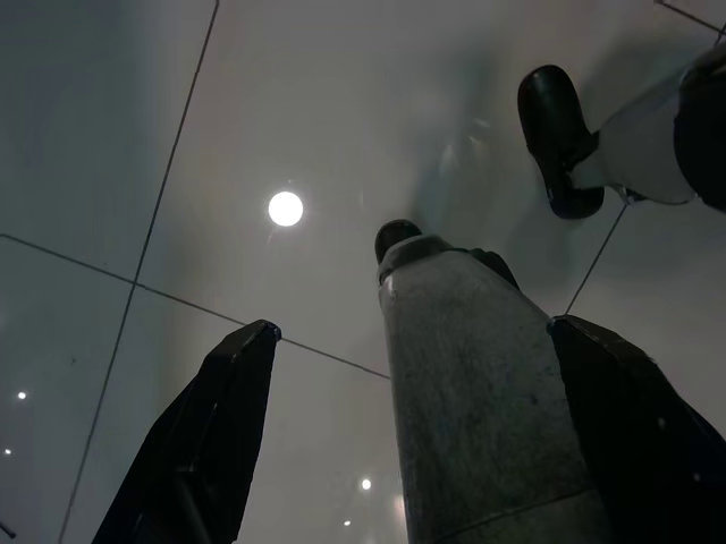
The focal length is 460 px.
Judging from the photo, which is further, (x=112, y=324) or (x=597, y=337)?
(x=112, y=324)

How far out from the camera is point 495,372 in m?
0.129

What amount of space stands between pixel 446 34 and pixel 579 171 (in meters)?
0.237

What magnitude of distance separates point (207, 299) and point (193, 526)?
62.9 cm

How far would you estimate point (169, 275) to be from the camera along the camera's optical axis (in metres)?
0.658

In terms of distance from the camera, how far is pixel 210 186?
0.624 metres

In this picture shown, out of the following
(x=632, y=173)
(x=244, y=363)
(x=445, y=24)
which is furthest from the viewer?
(x=445, y=24)

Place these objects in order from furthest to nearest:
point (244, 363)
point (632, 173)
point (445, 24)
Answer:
point (445, 24) > point (632, 173) > point (244, 363)

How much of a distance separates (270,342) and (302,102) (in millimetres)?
544

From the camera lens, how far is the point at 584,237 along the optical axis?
2.105 ft

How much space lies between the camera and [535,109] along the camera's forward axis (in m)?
0.586

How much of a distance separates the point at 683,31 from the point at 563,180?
0.232 m

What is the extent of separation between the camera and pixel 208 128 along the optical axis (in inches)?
23.81

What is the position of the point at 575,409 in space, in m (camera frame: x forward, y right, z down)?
(0.097, 0.044, 0.030)

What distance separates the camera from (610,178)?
18.78 inches

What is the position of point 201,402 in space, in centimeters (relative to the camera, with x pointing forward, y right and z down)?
(7.7, -2.8, 2.2)

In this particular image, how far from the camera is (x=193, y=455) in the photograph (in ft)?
0.224

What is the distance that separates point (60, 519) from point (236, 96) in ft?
2.446

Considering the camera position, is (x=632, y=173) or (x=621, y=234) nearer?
(x=632, y=173)

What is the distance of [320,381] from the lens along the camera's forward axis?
2.255 ft

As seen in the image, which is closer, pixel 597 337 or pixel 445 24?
pixel 597 337

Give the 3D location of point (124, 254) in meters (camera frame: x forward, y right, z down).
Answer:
(0.649, -0.345, -0.021)
